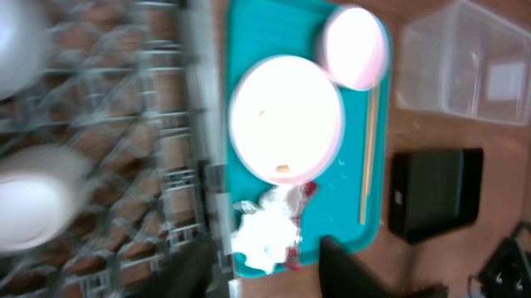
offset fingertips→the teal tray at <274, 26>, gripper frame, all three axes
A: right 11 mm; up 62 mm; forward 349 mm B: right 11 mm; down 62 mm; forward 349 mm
A: right 11 mm; up 62 mm; forward 349 mm
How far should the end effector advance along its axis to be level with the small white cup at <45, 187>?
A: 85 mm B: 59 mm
A: 85 mm
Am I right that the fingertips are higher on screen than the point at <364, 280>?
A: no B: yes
B: yes
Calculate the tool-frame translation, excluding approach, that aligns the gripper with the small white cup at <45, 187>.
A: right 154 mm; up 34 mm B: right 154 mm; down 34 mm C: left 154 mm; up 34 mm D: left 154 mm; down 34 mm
D: left 154 mm; down 34 mm
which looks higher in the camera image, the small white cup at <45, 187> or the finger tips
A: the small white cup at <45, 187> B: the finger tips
A: the small white cup at <45, 187>
